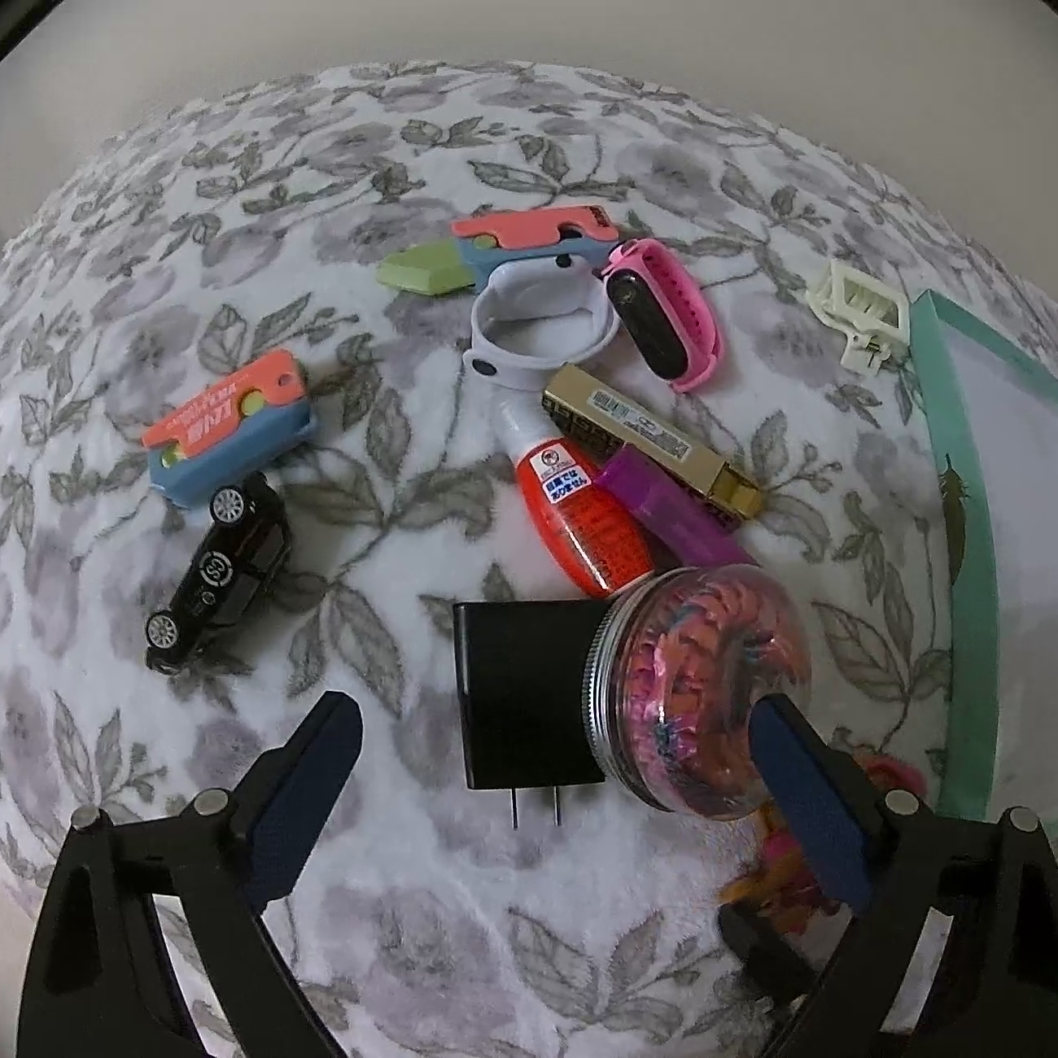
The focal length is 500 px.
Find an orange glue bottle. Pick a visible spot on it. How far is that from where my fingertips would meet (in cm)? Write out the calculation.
Where the fingertips would meet: at (550, 690), depth: about 13.1 cm
Orange glue bottle: at (587, 531), depth: about 15.0 cm
Forward = object depth - fingertip depth = 15.0 - 13.1 = 1.9 cm
Right of the fingertips: about 1.1 cm
Down from the fingertips: about -4.3 cm
Straight-line distance = sqrt(forward^2 + right^2 + down^2) = sqrt(1.9^2 + 1.1^2 + (-4.3)^2) = 4.8 cm
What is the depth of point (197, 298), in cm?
18.4
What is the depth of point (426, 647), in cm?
15.5
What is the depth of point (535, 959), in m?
0.13
